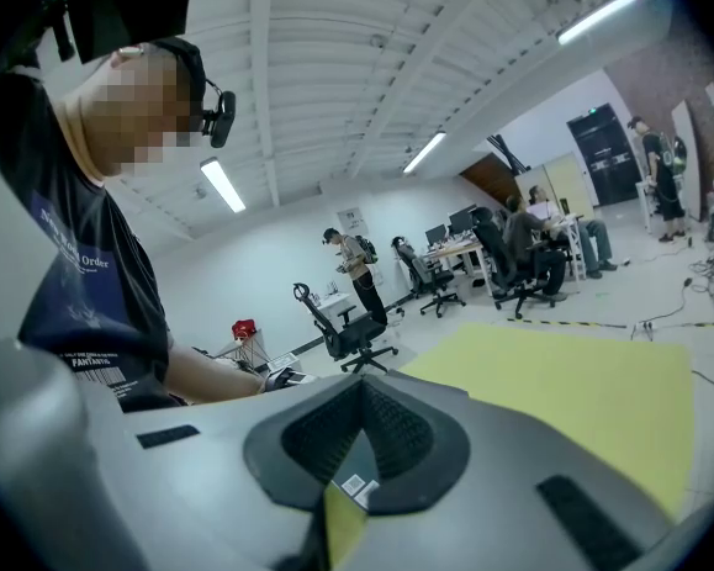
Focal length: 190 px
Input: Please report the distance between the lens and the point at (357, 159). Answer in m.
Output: Its depth is about 2.930 m.
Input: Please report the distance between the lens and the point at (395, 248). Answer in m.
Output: Its depth is about 2.646 m.
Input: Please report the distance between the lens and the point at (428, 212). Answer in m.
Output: Its depth is about 4.108 m.
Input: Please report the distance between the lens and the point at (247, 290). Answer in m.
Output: Its depth is about 3.086 m.
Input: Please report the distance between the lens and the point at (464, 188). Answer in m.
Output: Its depth is about 4.577 m.
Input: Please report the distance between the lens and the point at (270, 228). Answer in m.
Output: Its depth is about 3.239 m.
